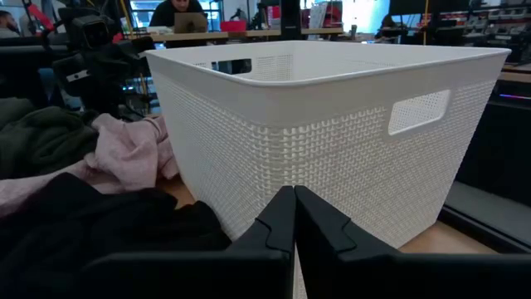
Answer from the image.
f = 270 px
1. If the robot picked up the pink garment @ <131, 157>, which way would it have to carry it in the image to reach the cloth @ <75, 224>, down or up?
down
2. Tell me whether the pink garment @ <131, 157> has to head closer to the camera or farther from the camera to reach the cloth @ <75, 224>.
closer
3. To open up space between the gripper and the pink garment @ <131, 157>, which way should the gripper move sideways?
right
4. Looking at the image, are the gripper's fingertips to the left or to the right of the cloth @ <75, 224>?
right
